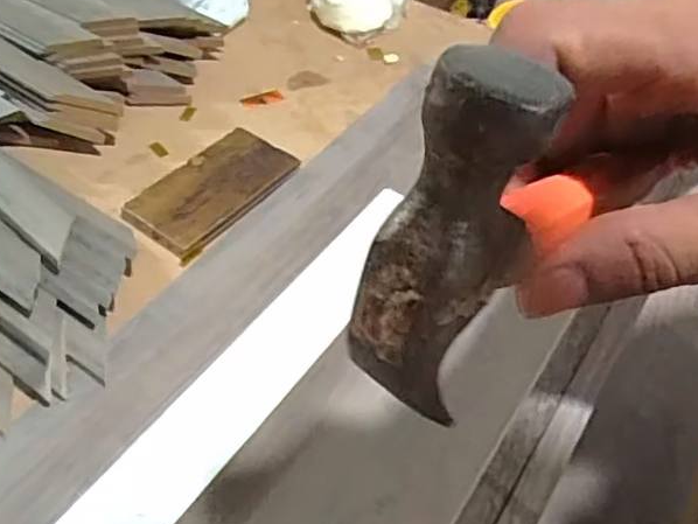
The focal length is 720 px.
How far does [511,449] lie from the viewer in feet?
0.719

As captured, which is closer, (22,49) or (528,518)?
(528,518)

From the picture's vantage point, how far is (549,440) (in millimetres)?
224

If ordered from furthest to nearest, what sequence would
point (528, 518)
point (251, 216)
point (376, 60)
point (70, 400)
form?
1. point (376, 60)
2. point (251, 216)
3. point (70, 400)
4. point (528, 518)

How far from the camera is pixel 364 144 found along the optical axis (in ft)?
2.261

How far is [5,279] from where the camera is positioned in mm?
458

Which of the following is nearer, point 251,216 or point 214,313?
point 214,313

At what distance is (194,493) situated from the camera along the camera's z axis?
42.3cm

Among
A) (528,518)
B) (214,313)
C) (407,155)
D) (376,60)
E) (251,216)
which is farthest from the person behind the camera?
(376,60)

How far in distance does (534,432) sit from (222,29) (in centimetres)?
64.2

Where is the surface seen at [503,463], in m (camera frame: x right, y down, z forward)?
(0.043, 0.058, 0.216)

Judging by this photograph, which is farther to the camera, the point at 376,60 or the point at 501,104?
the point at 376,60

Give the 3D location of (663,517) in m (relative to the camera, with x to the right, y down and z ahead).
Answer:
(0.191, 0.157, 0.478)

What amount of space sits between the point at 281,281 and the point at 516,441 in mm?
362

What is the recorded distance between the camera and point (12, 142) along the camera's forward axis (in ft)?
2.083

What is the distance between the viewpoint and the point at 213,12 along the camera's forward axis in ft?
2.577

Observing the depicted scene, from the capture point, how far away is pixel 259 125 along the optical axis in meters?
0.690

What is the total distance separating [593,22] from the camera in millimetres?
163

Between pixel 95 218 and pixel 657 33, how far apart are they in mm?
482

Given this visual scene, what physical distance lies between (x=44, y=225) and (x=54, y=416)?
0.150 meters

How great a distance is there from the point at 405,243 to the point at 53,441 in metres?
0.380

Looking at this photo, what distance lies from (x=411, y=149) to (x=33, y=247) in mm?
357

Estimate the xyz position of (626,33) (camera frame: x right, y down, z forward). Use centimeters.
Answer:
(5.8, -4.9, 16.2)
